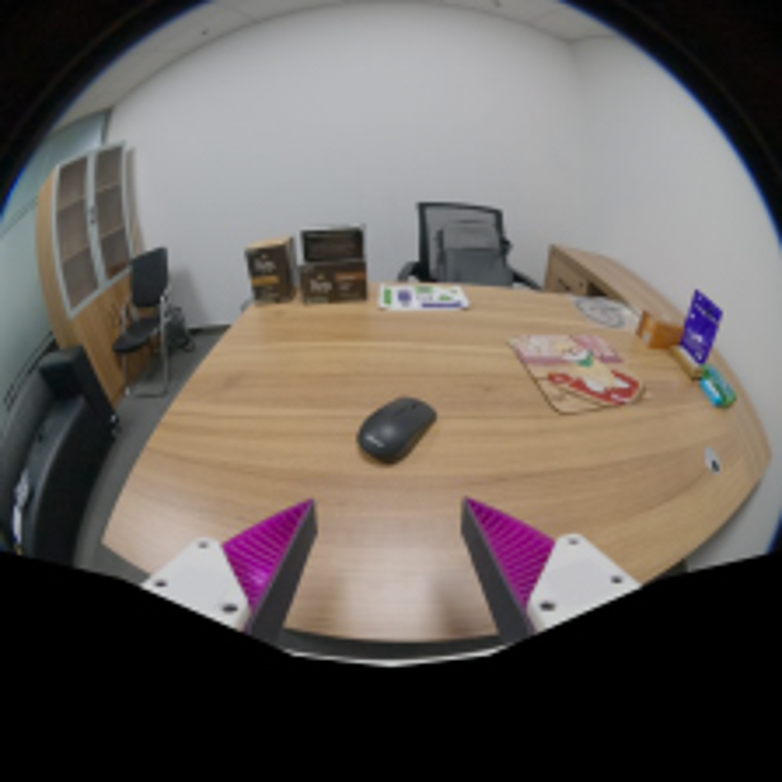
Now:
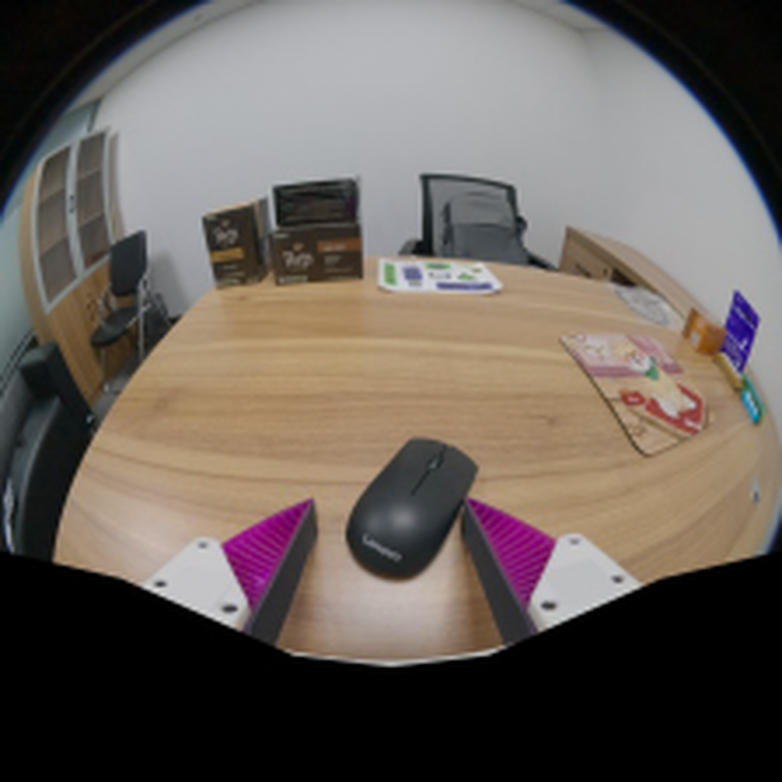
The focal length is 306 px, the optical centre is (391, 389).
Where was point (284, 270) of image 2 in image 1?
[310, 293]
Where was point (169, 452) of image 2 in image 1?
[241, 408]
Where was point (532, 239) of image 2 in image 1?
[519, 257]
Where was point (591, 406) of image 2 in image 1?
[520, 382]
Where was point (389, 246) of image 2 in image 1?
[390, 269]
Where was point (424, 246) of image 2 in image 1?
[421, 266]
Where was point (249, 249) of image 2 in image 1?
[282, 276]
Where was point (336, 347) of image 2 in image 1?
[350, 347]
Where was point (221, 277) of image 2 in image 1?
[260, 297]
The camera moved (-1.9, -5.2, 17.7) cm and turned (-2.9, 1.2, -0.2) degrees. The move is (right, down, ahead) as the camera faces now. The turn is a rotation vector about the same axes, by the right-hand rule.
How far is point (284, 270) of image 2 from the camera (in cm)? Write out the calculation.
Match in image 1: (310, 293)
Lens distortion: too large to triangulate
Depth ≈ 44.7 cm
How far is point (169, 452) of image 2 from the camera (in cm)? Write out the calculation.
Match in image 1: (241, 408)
Lens distortion: too large to triangulate
Depth ≈ 22.1 cm
